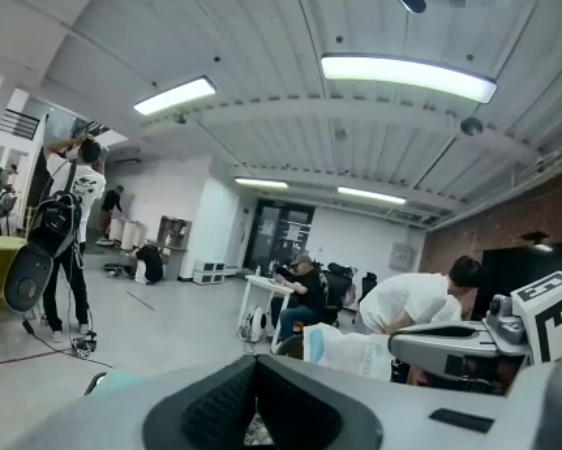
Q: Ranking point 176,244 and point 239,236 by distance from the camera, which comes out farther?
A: Point 239,236, it's more distant.
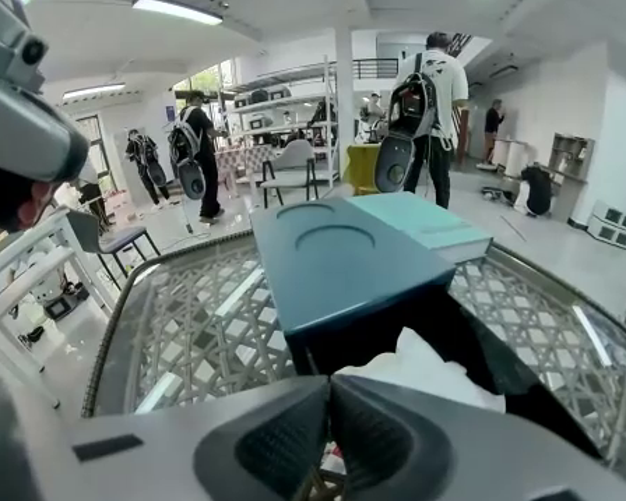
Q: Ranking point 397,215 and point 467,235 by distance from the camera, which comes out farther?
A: Point 397,215, it's more distant.
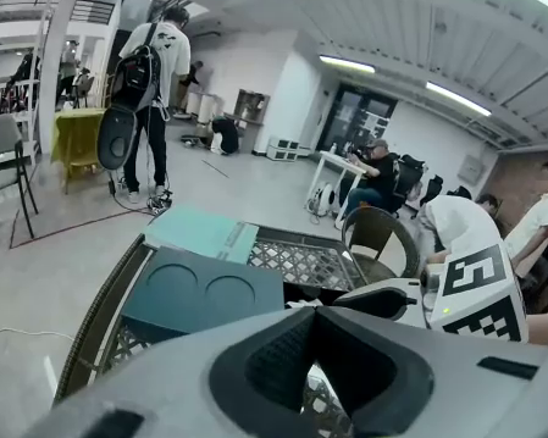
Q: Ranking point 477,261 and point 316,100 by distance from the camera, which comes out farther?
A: Point 316,100, it's more distant.
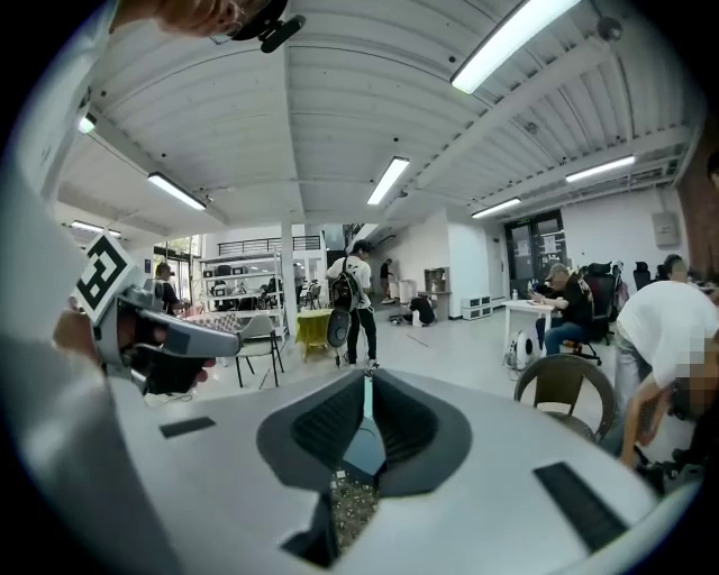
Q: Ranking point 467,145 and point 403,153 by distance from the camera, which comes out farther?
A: Point 403,153, it's more distant.
